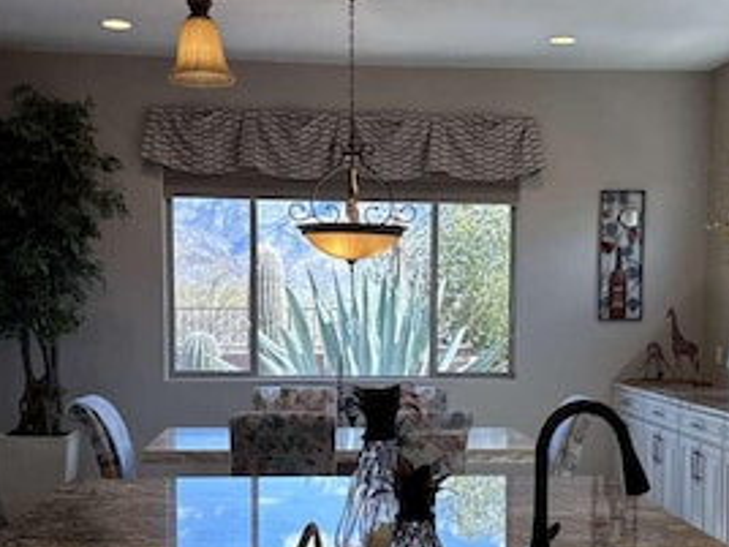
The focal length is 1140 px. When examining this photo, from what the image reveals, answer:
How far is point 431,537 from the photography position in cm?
154

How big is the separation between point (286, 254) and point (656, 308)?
8.18 ft

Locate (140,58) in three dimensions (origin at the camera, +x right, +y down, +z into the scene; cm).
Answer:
(-139, -132, 748)

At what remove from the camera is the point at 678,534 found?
2475 millimetres

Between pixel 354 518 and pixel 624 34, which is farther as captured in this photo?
pixel 624 34

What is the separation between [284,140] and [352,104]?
50 cm

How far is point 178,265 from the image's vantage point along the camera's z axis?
757 cm

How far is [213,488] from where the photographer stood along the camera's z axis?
10.1 feet

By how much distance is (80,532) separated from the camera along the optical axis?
250 centimetres

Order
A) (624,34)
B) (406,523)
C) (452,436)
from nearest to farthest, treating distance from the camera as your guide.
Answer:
(406,523) → (452,436) → (624,34)

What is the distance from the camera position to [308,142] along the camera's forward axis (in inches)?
293

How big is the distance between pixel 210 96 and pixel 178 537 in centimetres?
537

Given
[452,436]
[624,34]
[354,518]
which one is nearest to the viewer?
[354,518]

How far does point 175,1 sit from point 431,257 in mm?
2451

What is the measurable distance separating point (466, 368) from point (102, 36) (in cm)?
303

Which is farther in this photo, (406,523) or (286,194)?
(286,194)

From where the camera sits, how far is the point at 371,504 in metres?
1.95

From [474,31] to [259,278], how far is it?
2.15m

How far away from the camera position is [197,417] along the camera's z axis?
746 centimetres

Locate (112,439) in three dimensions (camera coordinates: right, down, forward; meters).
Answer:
(-1.07, 0.72, 4.93)

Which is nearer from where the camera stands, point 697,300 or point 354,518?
point 354,518

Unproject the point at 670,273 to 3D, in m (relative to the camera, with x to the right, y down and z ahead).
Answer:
(2.06, 0.00, 7.60)

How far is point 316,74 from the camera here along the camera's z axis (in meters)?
7.58
